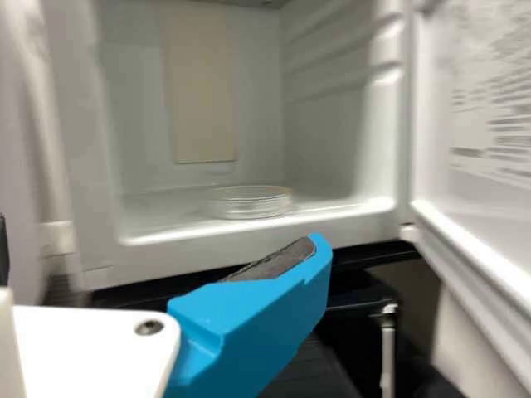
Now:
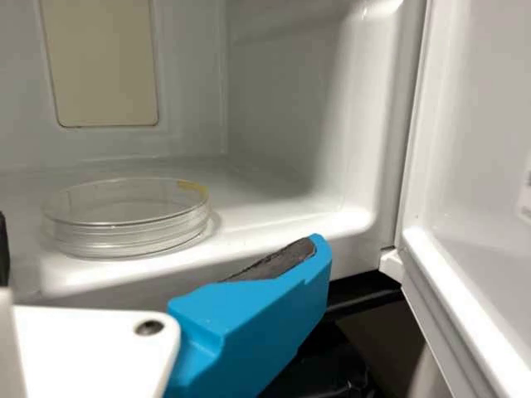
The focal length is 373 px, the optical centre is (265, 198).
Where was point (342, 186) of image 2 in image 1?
[372, 186]
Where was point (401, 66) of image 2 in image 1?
[404, 111]
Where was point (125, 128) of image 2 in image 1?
[214, 160]
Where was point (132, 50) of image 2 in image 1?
[221, 107]
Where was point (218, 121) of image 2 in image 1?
[279, 154]
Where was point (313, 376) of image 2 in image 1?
[357, 299]
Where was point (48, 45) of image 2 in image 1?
[168, 105]
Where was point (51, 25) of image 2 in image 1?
[171, 92]
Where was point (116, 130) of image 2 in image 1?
[208, 162]
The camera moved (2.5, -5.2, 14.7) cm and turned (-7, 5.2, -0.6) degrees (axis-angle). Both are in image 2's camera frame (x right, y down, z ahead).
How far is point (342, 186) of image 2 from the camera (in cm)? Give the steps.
Same point in image 1: (372, 186)
Lens distortion: small
With the camera's turn undone = (372, 186) rotated by (7, -5.2, 0.6) degrees = (337, 142)
Disparity in y = 142 - 186 = -44 px
Pixels from centre = 142 - 198 = -56 px
Depth = (focal length * move down - pixels from centre * move ahead) / disparity = (373 * (-5.2) - (-56) * 14.7) / (-44) = (-1939.6 - (-823.2)) / (-44) = -1116.4 / (-44) = 25.4 cm
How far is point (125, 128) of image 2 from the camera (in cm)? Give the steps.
Same point in image 1: (214, 160)
Lens distortion: small
With the camera's turn undone = (214, 160) rotated by (7, -5.2, 0.6) degrees = (178, 111)
Disparity in x = 178 - 125 = 53 px
Pixels from centre = 178 - 265 = -87 px
Depth = (focal length * move right - pixels from centre * move ahead) / disparity = (373 * 2.5 - (-87) * 14.7) / 53 = (932.5 - (-1278.9)) / 53 = 2211.4 / 53 = 41.7 cm
